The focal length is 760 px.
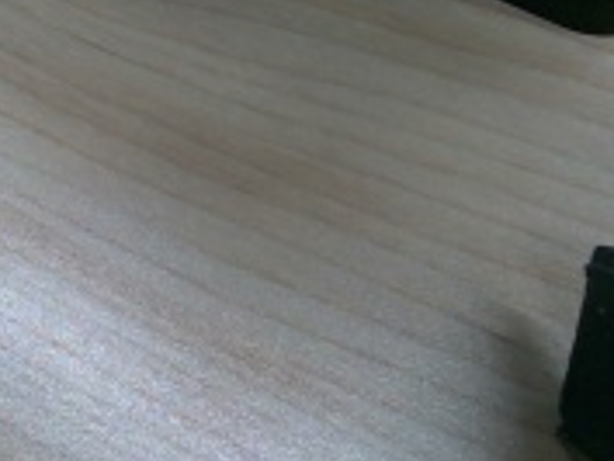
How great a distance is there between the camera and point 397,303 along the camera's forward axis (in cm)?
10.8

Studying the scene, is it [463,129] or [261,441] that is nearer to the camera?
[261,441]

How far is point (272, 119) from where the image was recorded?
11.8 cm

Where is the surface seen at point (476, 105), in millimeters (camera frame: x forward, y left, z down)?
(126, -25, -20)

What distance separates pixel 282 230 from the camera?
0.110m

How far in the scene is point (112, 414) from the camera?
94 millimetres

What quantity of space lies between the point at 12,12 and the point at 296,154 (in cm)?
5.3

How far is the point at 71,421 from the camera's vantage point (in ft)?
0.302

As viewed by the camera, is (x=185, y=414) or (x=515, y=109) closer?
(x=185, y=414)

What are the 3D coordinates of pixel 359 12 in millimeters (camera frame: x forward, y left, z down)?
(131, -8, -37)

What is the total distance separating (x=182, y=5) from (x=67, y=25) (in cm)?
2.0

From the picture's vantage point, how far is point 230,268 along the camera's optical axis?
106 mm

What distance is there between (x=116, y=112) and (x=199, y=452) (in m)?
0.052

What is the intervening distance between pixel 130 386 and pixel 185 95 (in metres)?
0.047

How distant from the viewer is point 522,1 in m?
0.136

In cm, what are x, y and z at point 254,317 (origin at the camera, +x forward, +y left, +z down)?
(10.3, 0.7, 1.2)

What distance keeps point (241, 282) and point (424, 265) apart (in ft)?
0.085

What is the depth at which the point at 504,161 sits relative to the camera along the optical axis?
0.122m

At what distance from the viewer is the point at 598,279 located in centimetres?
8.7
